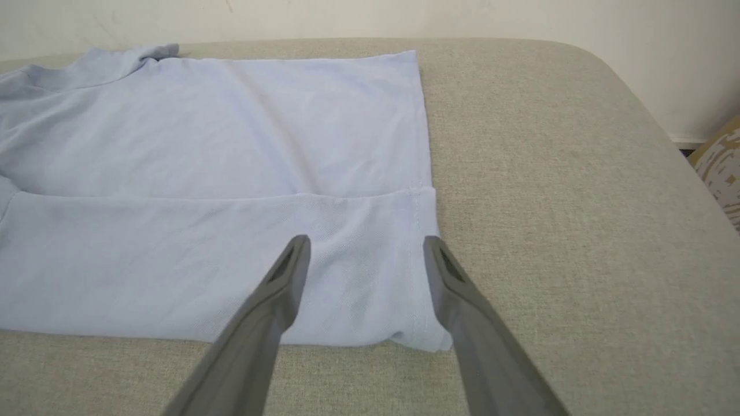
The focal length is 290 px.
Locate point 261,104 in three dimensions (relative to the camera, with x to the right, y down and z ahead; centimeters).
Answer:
(-10.5, -10.1, 27.9)

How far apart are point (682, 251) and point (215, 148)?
1.237 feet

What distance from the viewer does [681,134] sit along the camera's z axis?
636 millimetres

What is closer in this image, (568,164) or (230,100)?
(568,164)

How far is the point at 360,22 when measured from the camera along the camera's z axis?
1.620ft

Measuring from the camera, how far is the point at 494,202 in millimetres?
214

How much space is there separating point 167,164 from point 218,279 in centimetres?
12.3

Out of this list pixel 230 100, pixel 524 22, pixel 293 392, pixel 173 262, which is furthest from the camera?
pixel 524 22

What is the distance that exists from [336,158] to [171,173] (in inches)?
5.43

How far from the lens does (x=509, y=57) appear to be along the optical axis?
33.8 cm

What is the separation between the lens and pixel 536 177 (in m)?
0.23

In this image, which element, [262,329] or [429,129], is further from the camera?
[429,129]

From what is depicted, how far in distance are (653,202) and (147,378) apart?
0.38 m

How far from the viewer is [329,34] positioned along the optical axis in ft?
1.69

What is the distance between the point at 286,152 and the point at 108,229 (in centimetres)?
14.5

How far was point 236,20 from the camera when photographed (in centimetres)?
50.2

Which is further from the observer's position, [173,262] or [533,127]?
[533,127]

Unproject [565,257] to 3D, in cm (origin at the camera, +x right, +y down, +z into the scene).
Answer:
(13.5, 3.6, 19.2)

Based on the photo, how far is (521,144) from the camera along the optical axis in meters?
0.25

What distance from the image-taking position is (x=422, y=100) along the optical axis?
0.28 m

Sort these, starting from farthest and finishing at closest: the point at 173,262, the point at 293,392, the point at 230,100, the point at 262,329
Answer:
the point at 230,100 > the point at 173,262 > the point at 293,392 > the point at 262,329

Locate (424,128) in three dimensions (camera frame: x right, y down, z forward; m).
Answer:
(0.050, -0.070, 0.255)

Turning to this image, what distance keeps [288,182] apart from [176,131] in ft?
0.44
